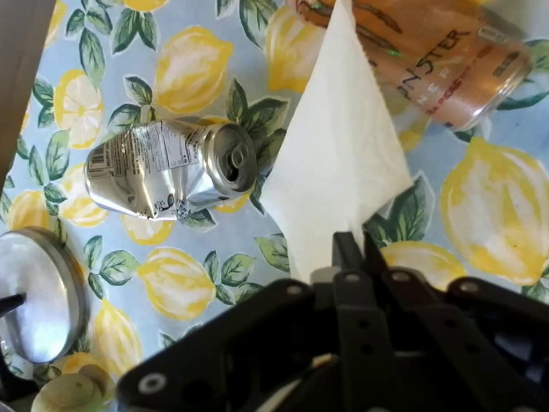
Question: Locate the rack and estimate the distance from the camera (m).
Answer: I don't see a rack.

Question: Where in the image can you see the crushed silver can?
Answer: (163, 169)

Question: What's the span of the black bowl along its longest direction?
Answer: This image doesn't seem to have a black bowl in it.

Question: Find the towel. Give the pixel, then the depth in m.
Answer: (337, 149), 0.176 m

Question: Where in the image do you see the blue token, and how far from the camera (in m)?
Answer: I can't spot any blue token.

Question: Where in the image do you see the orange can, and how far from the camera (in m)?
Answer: (438, 68), 0.227 m

